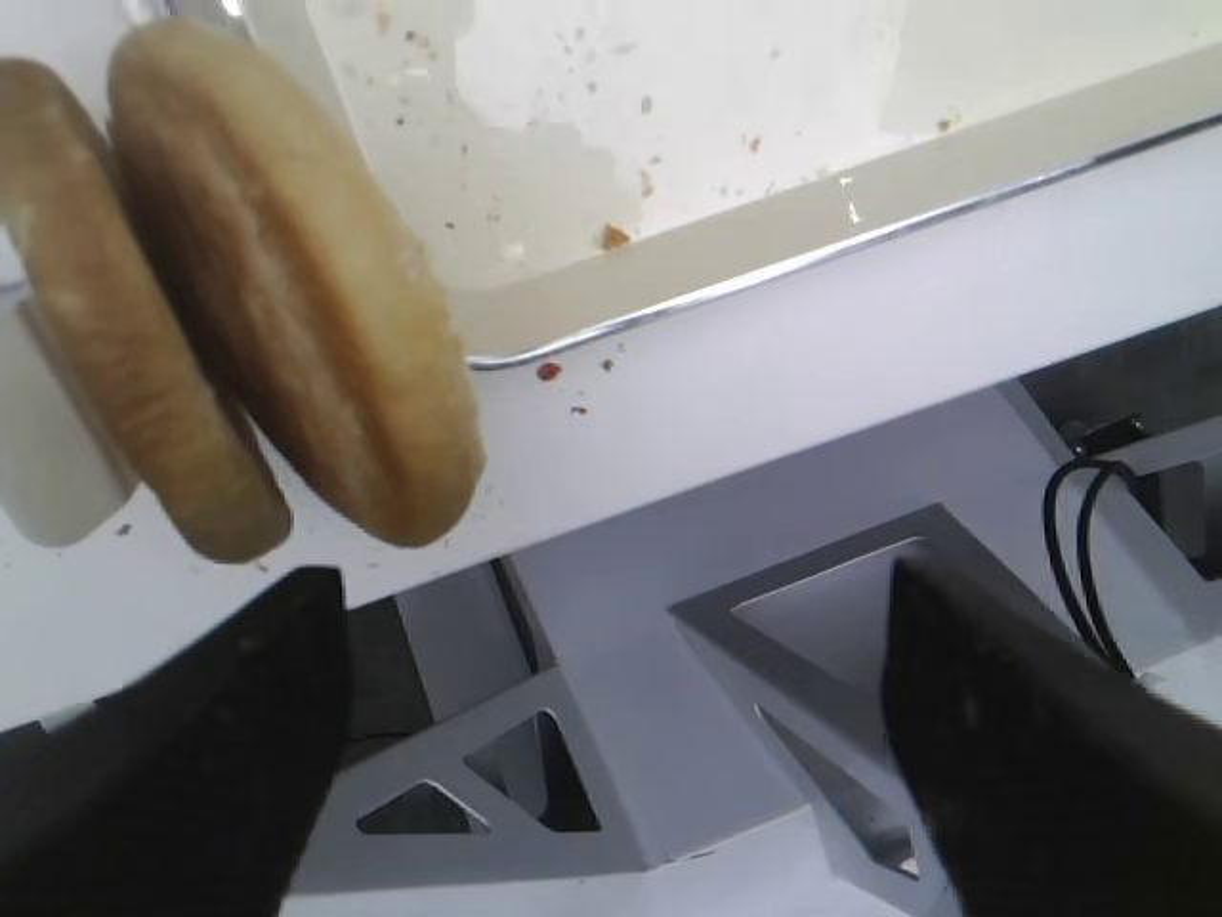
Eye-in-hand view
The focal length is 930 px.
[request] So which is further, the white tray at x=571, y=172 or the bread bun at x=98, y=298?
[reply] The white tray is further.
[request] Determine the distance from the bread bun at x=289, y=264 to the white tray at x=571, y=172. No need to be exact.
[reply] I'd say 95mm.
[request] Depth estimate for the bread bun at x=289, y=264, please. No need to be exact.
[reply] About 126mm.
